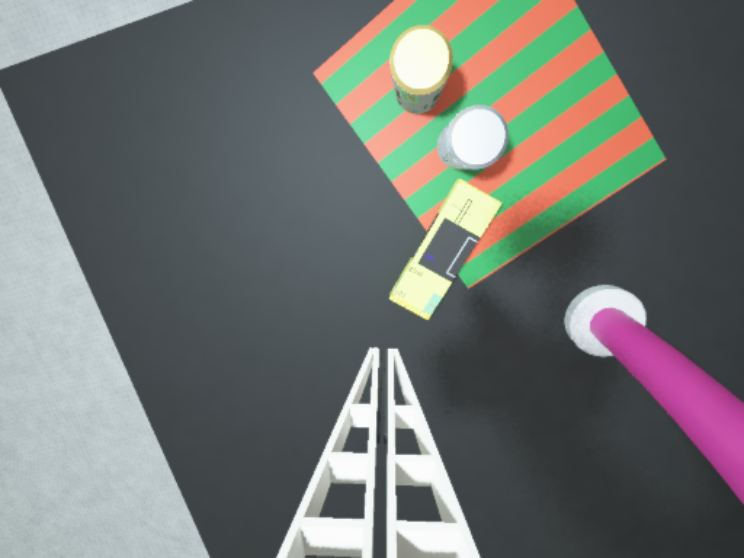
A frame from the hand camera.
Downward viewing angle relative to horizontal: 74°
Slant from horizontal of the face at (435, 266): 0°
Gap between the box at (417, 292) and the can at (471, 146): 1 centimeter
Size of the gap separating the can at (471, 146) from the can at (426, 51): 3 centimeters
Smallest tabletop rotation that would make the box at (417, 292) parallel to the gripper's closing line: 62°
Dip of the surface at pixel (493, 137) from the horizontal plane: 0°
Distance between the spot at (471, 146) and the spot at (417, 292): 20 centimeters
